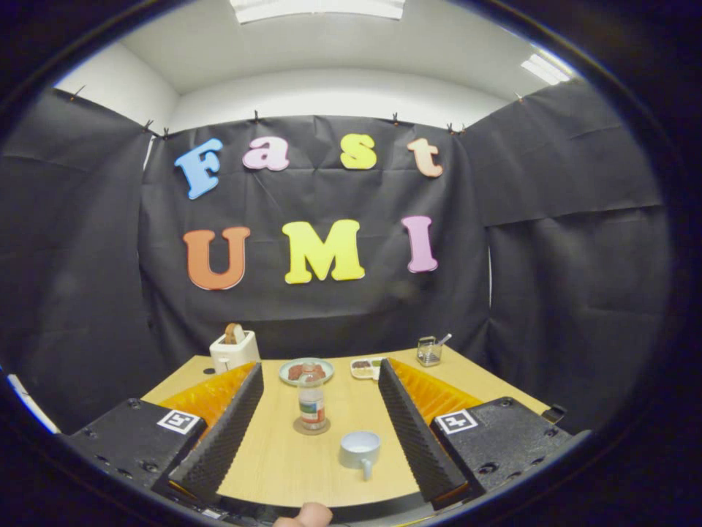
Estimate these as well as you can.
Between the small white dish @ (366, 367) and the spot at pixel (196, 252), which is further from where the shot was taken? The spot at pixel (196, 252).
Which is closer: the pale blue cup, the spot at pixel (342, 421)? The pale blue cup.
Could you check if the white toaster is closer to the camera than 59 inches? (Y/N) Y.
